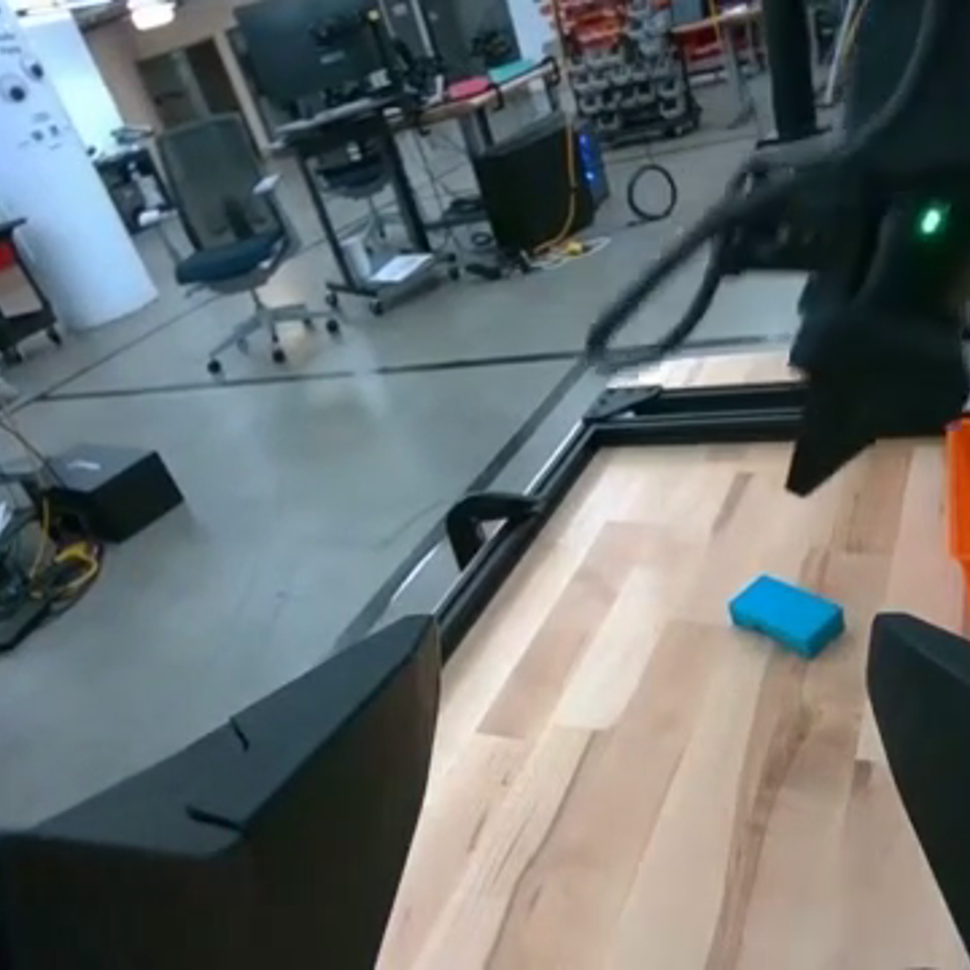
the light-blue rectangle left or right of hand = right
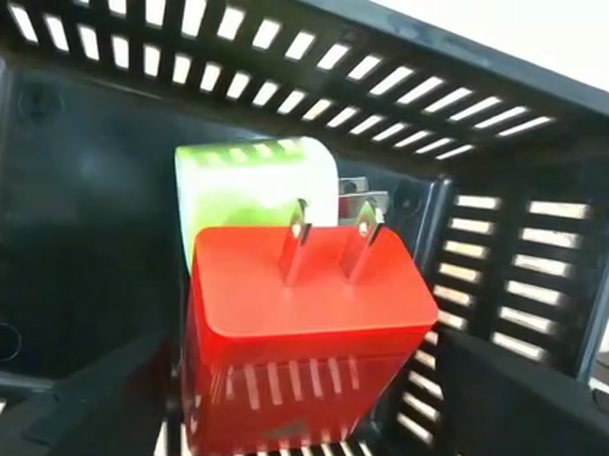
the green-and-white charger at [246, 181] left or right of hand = left
